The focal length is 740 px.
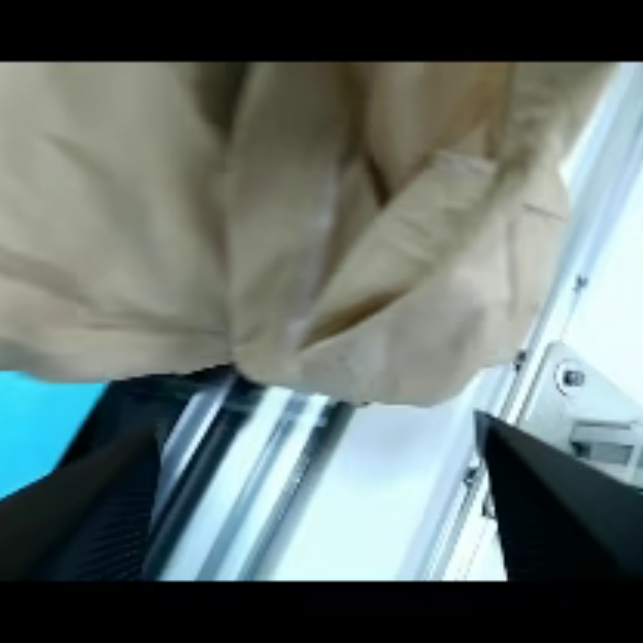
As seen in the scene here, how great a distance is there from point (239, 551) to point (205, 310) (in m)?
0.105

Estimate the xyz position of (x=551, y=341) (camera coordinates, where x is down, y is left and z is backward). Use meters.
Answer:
(0.011, -0.123, -0.401)

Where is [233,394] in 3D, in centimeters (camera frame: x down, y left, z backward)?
(3.1, 3.7, -31.3)

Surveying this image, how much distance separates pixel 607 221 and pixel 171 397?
0.275 metres

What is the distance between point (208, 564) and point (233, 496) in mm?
30

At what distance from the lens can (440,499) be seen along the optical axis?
0.364 metres

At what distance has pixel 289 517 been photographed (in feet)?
1.070

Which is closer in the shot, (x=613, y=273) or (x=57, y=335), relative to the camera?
(x=57, y=335)

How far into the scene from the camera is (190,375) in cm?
30.4

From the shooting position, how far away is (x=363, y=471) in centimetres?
34.3

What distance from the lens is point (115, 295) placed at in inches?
11.32

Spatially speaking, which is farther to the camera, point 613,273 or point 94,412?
point 613,273

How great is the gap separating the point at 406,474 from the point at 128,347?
0.482 ft

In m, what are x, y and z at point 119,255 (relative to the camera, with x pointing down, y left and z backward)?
(-0.026, 0.079, -0.287)

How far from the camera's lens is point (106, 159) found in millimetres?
288

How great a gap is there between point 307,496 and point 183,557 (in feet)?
0.198

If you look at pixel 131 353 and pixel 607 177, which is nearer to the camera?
pixel 131 353

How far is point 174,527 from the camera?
30.5 cm

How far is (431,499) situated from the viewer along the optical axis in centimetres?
36.1

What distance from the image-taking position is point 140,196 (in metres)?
0.290

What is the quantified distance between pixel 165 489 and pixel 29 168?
0.138m
